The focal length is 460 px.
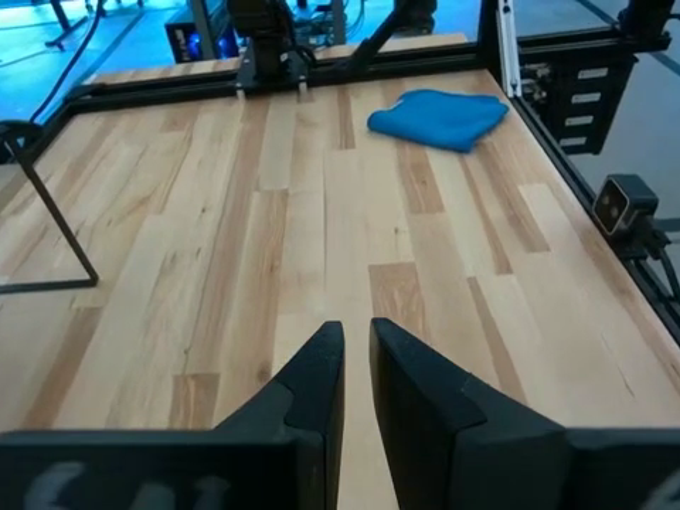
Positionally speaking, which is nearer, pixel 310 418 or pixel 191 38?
pixel 310 418

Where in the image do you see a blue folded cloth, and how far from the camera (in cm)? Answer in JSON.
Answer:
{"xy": [437, 116], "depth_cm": 67.0}

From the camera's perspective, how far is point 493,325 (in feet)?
1.339

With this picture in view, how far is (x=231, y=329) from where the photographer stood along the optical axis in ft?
1.389

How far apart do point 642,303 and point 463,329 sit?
0.158 meters

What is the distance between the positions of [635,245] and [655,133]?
2242mm

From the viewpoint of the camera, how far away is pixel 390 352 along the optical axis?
3.48 inches

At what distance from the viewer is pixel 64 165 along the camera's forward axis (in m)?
0.678

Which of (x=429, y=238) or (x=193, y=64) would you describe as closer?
(x=429, y=238)

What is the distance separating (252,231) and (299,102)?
1.091 ft

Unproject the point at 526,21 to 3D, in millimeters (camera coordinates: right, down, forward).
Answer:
(1311, -1649, 3335)

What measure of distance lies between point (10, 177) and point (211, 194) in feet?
0.827

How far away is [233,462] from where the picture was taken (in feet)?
0.114

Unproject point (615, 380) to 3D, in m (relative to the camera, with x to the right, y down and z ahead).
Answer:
(0.210, 0.096, 0.362)

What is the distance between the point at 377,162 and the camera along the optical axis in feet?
2.018

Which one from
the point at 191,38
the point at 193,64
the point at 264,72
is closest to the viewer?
the point at 264,72

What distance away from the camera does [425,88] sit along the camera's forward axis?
74.6cm

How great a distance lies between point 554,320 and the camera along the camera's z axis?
40.8 centimetres
